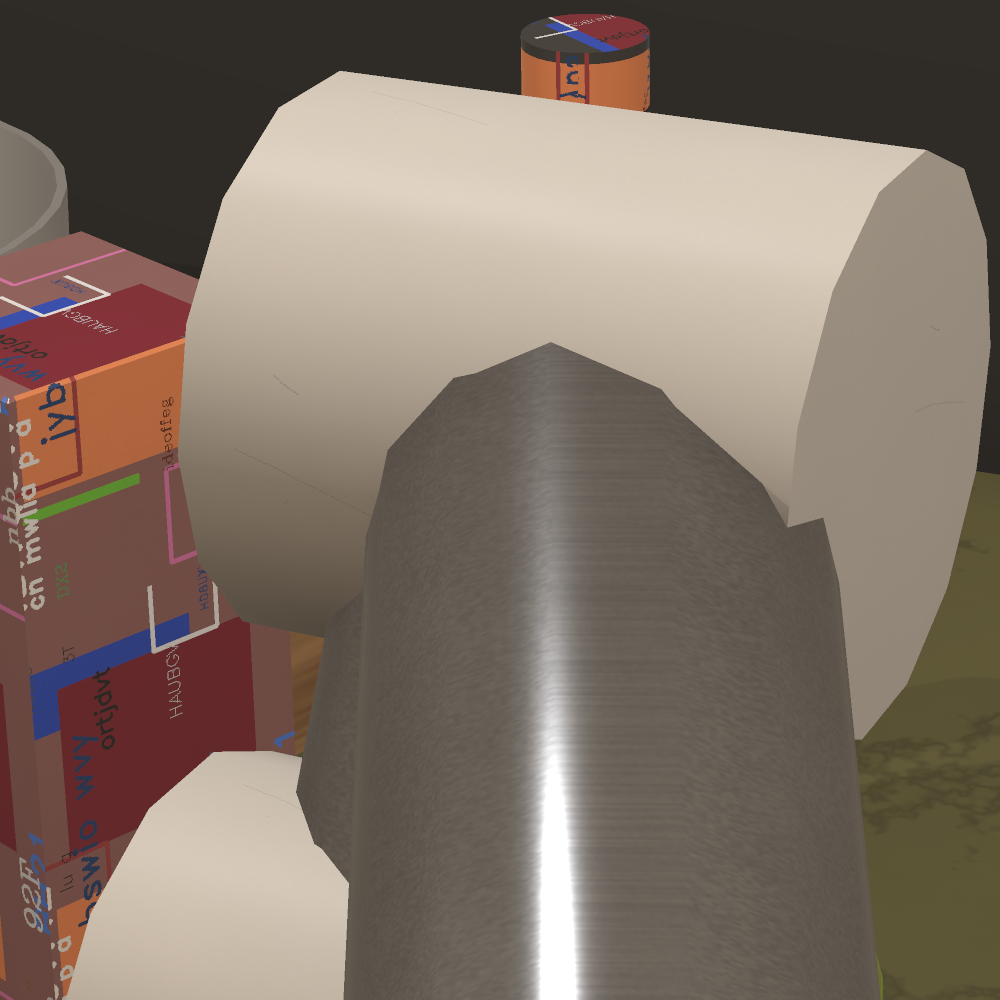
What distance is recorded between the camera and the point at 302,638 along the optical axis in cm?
100.6

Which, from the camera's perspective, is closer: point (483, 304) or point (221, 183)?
point (483, 304)

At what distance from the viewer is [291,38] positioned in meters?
1.221

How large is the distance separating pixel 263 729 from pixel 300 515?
13.24 inches

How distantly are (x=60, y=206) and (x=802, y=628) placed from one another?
65.9 centimetres

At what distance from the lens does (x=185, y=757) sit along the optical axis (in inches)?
32.39

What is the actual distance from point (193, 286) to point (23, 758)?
11.1 cm

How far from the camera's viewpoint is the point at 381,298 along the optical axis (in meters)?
0.495

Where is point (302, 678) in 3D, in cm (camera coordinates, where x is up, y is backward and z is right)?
(-4.9, -101.0, -5.4)

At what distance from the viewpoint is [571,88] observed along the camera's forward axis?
0.841m

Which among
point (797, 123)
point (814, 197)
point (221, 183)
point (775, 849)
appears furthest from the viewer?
point (221, 183)

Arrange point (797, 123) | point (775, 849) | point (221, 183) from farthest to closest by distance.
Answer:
1. point (221, 183)
2. point (797, 123)
3. point (775, 849)

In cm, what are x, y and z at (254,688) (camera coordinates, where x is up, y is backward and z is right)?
(-4.3, -83.1, -5.6)

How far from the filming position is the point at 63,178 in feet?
3.642

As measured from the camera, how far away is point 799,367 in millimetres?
471

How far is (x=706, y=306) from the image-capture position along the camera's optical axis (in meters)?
0.478

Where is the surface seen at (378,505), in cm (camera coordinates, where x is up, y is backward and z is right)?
(-0.1, -49.4, -1.6)

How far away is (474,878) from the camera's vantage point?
41.7 centimetres

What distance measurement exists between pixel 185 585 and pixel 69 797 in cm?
5.3

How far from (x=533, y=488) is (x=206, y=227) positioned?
2.666ft

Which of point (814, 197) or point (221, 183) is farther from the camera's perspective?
point (221, 183)

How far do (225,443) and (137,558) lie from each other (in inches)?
11.52

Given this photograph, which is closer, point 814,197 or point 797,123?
point 814,197
